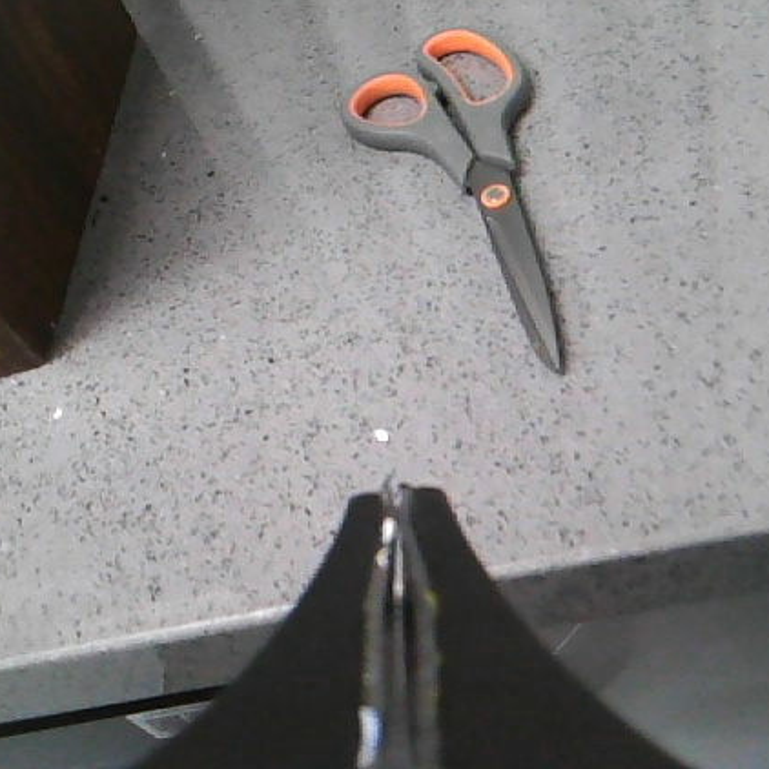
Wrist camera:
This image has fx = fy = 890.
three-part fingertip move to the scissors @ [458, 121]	right 0.030 m; up 0.016 m; forward 0.275 m
